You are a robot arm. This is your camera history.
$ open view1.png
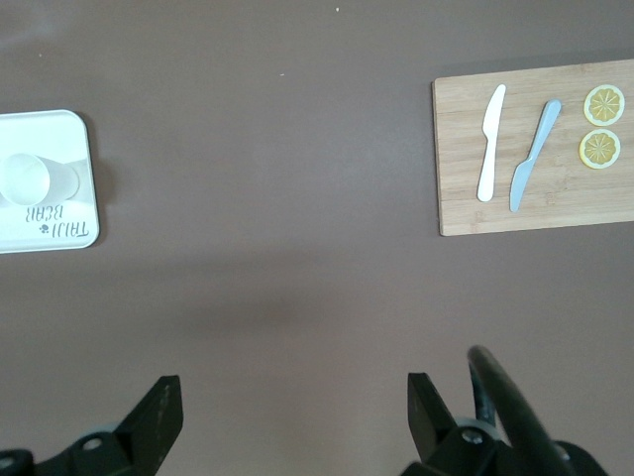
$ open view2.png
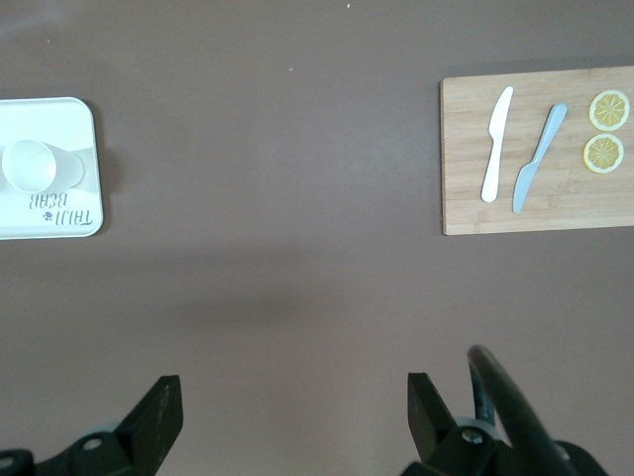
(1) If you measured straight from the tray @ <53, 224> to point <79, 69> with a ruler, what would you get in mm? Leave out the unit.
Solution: 252
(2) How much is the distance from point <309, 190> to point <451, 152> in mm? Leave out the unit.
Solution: 226
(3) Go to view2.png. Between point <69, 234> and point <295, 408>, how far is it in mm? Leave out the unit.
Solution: 477
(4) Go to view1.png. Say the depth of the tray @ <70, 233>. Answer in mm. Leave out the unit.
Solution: 626
